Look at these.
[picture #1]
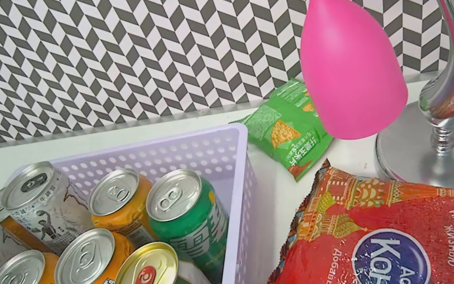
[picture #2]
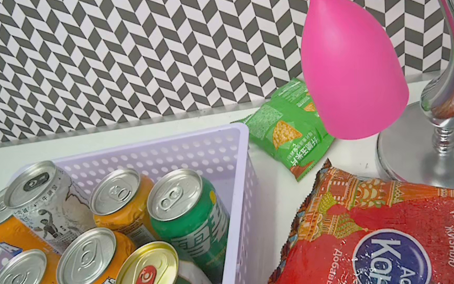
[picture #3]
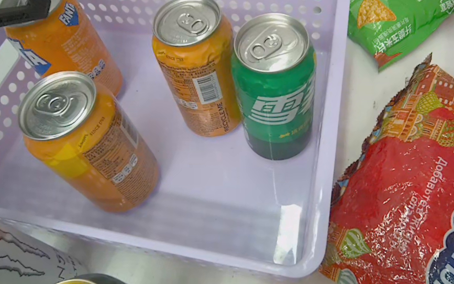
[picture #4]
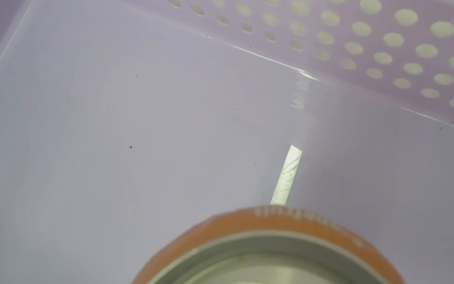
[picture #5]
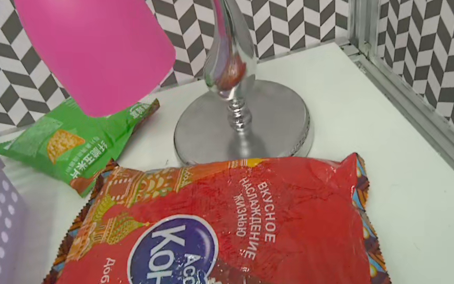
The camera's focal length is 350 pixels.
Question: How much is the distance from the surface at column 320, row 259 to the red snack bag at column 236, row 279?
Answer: approx 5.6 centimetres

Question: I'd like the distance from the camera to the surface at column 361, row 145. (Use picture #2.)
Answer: Roughly 43.8 centimetres from the viewpoint.

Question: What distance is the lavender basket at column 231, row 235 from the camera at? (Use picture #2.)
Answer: Approximately 31.9 centimetres.

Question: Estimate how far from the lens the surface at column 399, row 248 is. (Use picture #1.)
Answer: About 29.2 centimetres from the camera.

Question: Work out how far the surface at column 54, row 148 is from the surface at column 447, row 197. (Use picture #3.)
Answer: ~27.8 centimetres

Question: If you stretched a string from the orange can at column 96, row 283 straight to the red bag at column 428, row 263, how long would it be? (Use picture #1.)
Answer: Around 26.8 centimetres.

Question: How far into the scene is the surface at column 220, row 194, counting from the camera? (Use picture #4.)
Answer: Somewhere near 19.6 centimetres.

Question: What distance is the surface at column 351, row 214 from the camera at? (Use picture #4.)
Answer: It's about 18.6 centimetres away.

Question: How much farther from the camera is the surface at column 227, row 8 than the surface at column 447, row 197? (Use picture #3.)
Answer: My estimate is 11.7 centimetres.

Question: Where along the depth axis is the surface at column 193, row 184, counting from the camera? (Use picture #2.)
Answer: Around 32.4 centimetres.

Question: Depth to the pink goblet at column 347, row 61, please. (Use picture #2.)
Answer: Roughly 26.3 centimetres.

